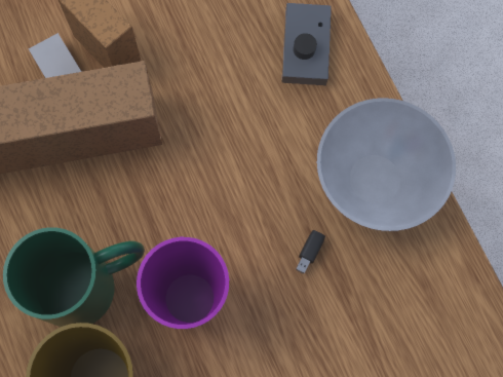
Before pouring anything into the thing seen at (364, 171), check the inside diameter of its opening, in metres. 0.111 m.
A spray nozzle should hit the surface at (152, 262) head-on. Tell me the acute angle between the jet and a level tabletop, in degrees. 7 degrees.
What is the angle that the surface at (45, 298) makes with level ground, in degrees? 1 degree.
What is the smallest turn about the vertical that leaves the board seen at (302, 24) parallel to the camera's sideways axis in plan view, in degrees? 87 degrees.
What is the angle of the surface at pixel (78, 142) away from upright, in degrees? 0 degrees.
